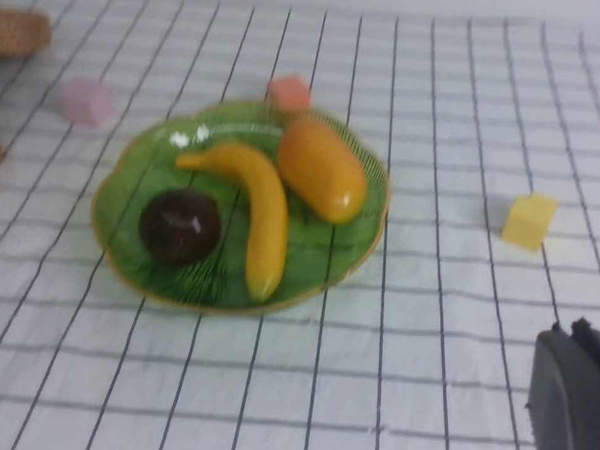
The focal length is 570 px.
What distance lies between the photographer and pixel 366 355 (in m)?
0.43

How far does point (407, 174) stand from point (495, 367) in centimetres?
22.5

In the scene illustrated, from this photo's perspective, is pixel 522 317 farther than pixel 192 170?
No

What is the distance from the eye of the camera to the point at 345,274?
0.44 m

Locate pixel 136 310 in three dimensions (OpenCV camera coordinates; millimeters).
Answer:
(-130, 69, 467)

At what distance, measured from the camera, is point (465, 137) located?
1.991ft

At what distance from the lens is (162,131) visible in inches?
21.55

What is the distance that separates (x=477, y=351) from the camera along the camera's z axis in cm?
42.8

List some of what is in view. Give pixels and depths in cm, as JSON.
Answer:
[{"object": "plate", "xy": [123, 174], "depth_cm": 51.9}]

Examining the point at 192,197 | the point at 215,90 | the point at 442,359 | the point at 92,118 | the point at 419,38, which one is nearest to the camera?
the point at 442,359

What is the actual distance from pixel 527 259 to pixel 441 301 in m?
0.10

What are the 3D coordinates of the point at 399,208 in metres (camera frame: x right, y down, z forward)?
(0.095, -0.016, 0.539)

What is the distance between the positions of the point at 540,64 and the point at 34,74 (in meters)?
0.62

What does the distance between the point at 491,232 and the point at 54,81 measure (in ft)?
1.73

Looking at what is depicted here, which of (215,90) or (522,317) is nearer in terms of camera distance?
(522,317)

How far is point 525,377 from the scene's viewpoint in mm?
412

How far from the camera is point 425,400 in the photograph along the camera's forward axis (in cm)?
40.2

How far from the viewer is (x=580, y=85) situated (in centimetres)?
67.1
